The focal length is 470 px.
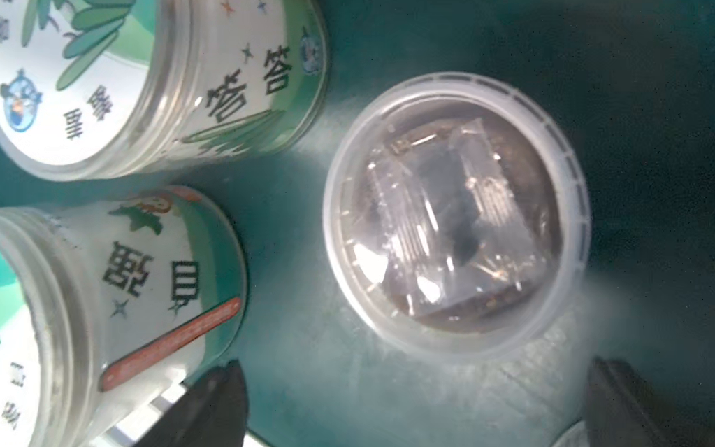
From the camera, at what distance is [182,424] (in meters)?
0.088

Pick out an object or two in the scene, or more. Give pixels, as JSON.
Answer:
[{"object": "clear seed tub", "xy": [453, 215]}]

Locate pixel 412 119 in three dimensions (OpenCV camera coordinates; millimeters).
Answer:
(15, -26, 123)

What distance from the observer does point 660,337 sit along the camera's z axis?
0.161 metres

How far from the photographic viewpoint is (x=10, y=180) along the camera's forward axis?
11.89 inches

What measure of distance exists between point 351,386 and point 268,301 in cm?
5.1

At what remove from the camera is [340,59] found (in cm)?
19.6

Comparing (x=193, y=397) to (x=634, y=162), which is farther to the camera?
(x=634, y=162)

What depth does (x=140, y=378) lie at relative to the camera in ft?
0.628

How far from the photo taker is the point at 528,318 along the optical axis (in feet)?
0.381

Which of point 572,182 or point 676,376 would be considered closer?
point 572,182

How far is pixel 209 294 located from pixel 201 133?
77 millimetres

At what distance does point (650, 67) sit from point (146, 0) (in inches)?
6.28

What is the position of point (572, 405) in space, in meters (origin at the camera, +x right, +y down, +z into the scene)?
(0.080, 0.060, 0.179)

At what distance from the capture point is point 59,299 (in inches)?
6.42

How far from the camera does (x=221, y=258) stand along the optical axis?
218mm

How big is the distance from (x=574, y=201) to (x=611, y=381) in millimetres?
37

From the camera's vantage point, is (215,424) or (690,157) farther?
(690,157)
